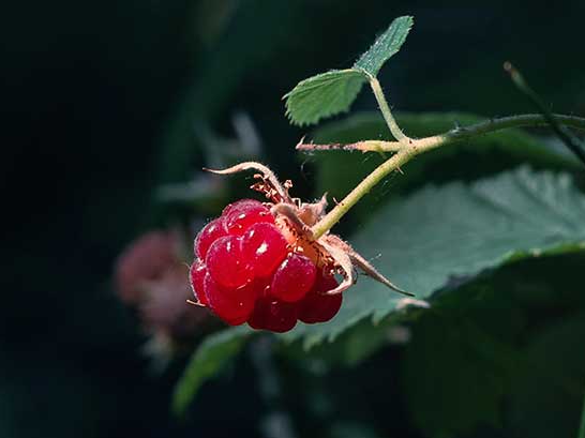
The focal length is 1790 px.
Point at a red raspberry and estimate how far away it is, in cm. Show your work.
Position in the image: (260, 271)
Endpoints: (198, 235), (333, 315)
Size in pixels = √((333 - 198)² + (315 - 235)²) = 157 px
Real size ≈ 1.4 cm
Depth = focal length × real size / size in pixels = 1790 × 1.4 / 157 = 16.0 cm
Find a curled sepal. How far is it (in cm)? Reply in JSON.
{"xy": [362, 263], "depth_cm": 15.8}
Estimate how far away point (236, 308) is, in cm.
16.1
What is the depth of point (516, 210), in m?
0.232
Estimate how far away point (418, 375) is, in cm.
23.9
